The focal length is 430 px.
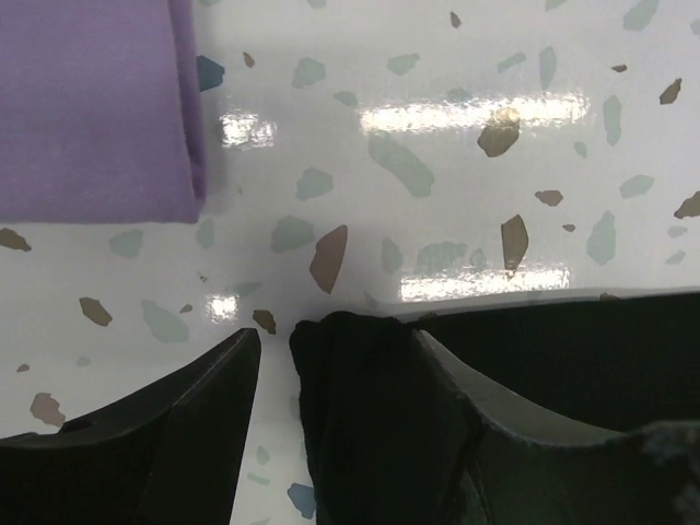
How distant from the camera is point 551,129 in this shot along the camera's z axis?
6.25 inches

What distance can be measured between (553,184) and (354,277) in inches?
3.37

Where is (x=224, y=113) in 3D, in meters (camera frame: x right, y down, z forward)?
(-0.046, -0.053, 0.148)

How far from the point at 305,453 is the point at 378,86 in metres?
0.15

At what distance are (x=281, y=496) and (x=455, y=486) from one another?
0.458 feet

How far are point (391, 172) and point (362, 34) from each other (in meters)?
0.05

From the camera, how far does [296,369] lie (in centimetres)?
17.6

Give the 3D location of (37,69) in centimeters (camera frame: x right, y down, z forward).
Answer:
(-8.4, -5.2, 11.1)

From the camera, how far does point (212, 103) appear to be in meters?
0.15

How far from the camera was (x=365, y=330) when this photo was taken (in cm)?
16.9

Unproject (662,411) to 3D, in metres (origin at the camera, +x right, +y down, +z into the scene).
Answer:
(0.134, 0.064, 0.185)

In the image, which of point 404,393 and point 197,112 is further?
point 404,393

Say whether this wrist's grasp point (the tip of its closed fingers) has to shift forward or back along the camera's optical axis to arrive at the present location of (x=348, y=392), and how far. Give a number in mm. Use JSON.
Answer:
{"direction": "forward", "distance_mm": 20}

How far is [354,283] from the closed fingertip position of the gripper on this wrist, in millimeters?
28

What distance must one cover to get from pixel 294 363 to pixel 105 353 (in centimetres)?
7.5

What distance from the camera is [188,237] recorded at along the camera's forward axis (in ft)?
0.52

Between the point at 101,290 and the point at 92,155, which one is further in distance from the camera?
the point at 101,290

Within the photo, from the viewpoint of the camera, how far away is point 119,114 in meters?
0.12

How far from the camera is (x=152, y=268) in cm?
16.1

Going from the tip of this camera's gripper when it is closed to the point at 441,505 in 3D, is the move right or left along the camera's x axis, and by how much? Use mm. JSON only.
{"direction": "right", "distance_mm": 28}

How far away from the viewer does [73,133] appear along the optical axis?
0.379 ft

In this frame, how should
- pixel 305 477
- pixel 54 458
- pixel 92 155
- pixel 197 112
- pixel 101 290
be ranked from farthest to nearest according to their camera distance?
pixel 305 477 > pixel 101 290 > pixel 197 112 > pixel 92 155 > pixel 54 458

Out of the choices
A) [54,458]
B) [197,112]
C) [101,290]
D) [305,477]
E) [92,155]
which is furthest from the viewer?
[305,477]

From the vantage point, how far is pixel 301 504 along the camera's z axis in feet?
0.65

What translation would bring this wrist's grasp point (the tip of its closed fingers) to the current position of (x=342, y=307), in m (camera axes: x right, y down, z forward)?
(0.002, -0.008, 0.024)

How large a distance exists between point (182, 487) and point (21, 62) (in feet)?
0.37
